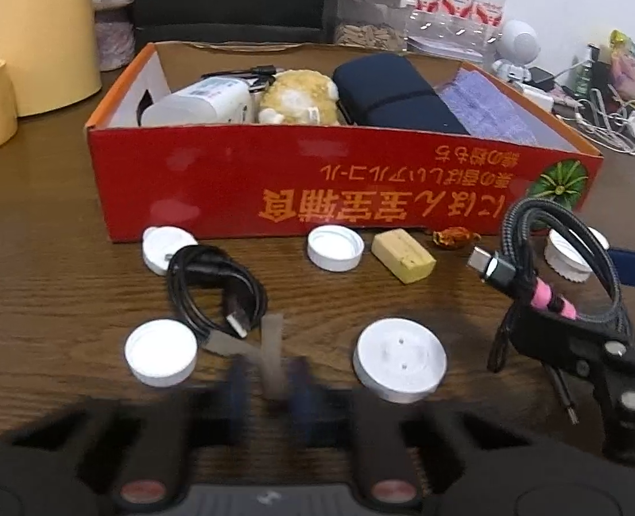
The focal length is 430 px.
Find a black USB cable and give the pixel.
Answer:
(212, 294)

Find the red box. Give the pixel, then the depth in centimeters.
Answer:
(327, 190), 22.6 centimeters

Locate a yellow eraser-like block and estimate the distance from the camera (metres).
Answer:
(403,256), 0.225 metres

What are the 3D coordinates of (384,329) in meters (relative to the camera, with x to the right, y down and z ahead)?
(0.030, 0.032, 0.187)

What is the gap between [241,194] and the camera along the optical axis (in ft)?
0.712

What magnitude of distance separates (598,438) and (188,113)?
11.04 inches

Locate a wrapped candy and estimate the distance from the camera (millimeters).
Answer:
(452,236), 249 millimeters

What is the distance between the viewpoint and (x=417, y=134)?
0.211 meters

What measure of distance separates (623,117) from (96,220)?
2.847 ft

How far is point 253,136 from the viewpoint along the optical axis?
196 millimetres

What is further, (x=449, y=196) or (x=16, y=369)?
(x=449, y=196)

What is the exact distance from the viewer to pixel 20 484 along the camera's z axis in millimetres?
49

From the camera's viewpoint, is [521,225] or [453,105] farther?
[453,105]

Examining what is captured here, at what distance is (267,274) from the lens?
21.9cm

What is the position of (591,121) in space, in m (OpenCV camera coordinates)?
(0.484, -0.235, 0.605)

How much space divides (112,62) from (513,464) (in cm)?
63.0

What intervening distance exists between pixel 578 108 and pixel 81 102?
0.777 metres

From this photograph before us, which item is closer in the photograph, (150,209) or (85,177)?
(150,209)

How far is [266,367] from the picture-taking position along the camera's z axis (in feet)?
0.561

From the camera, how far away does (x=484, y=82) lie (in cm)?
31.5

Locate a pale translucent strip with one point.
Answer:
(273, 357)

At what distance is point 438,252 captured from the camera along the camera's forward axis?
252mm
